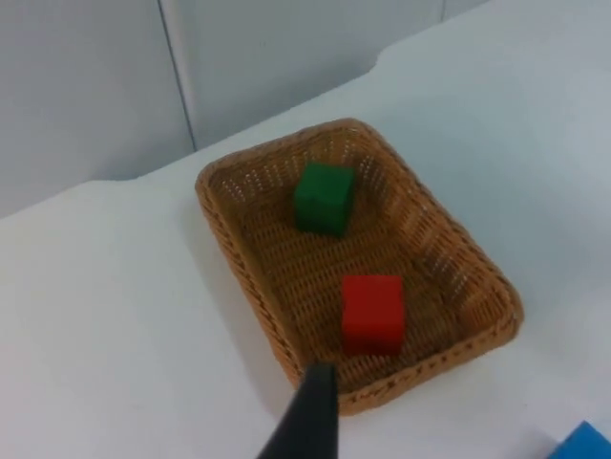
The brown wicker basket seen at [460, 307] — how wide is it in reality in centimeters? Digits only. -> 19.4
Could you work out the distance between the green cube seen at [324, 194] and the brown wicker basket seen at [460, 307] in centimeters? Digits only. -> 15.9
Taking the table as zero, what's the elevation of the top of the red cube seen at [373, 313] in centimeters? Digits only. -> 6.5
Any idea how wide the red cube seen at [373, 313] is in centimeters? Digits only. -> 4.8
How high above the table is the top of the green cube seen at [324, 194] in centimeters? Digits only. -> 6.4
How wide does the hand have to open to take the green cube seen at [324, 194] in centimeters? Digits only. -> 5.7
